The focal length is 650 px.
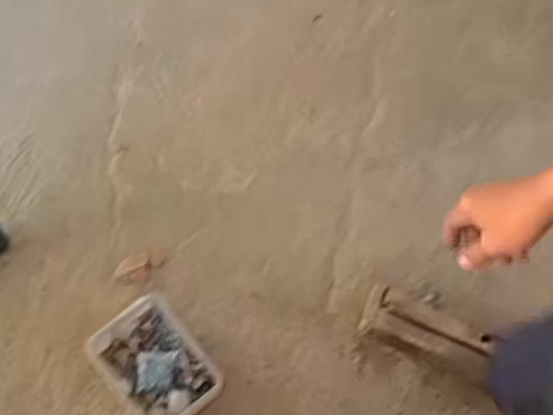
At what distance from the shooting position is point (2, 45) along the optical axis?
147.0 cm

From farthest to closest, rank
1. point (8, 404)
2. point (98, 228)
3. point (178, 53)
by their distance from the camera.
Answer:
point (178, 53)
point (98, 228)
point (8, 404)

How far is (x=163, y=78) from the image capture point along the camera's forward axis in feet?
4.63

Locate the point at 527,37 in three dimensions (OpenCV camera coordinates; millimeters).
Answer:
(569, -387, 1560)

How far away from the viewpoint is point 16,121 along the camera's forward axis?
137.1cm

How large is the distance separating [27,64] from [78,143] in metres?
0.28

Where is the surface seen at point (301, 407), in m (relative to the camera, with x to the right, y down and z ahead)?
(0.044, 0.363, 1.186)

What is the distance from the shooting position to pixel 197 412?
1.14 metres

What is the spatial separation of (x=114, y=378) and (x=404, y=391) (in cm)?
52.6

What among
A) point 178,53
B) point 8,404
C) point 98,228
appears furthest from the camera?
point 178,53

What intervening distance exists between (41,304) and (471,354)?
784 millimetres

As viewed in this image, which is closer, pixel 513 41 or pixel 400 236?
pixel 400 236

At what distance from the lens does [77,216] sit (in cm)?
128.1

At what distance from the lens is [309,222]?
1346 mm

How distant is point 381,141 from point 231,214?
0.36 metres

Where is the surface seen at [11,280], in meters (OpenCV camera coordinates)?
(-0.516, 0.143, 1.216)

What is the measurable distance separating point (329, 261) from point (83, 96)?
2.079ft

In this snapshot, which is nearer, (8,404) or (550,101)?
(8,404)

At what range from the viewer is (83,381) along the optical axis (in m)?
1.17

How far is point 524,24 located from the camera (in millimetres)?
1578

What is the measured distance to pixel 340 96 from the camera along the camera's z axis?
1458mm

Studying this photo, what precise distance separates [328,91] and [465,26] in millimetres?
372

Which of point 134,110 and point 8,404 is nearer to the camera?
point 8,404
